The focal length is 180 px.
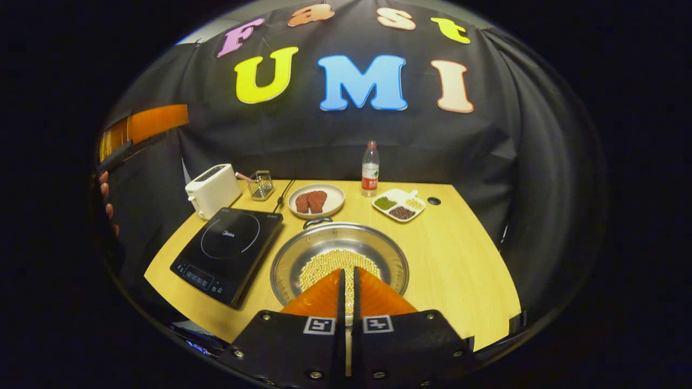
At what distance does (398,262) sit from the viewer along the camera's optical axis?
33.4 centimetres

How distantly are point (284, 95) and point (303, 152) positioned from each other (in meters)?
0.306

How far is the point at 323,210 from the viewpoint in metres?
0.601

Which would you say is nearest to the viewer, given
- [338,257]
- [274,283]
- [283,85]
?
[274,283]

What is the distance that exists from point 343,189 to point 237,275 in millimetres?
552

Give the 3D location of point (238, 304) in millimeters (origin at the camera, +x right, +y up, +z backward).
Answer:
(-236, -261, -254)

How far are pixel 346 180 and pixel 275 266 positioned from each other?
22.25 inches

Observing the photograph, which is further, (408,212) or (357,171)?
(357,171)

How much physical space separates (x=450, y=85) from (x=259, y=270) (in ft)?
3.214

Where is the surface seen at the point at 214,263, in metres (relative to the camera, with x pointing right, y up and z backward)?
(-0.307, -0.171, -0.289)

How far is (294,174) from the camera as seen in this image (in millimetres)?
790

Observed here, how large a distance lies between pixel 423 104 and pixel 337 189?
0.535 m

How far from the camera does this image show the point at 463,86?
1.479 ft

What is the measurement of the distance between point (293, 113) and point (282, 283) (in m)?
0.688

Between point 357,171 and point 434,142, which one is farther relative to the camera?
point 357,171

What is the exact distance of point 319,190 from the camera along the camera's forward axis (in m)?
0.704

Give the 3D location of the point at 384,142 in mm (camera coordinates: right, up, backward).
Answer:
(155, 262, -670)

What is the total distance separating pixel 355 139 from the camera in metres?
0.679

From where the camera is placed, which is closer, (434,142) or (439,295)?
(439,295)

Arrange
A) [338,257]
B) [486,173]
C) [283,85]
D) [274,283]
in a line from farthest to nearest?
[486,173] → [283,85] → [338,257] → [274,283]

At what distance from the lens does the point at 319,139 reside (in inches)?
27.10

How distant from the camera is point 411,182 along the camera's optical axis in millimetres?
746

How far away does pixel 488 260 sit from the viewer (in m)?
0.325
